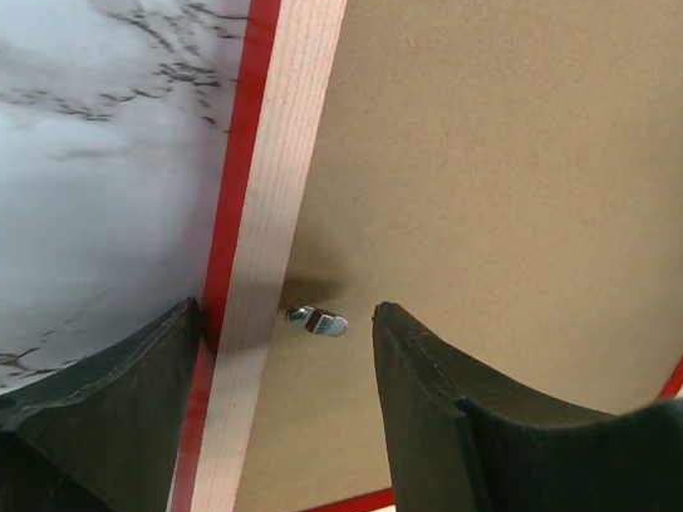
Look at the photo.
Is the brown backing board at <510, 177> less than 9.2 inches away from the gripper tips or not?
Yes.

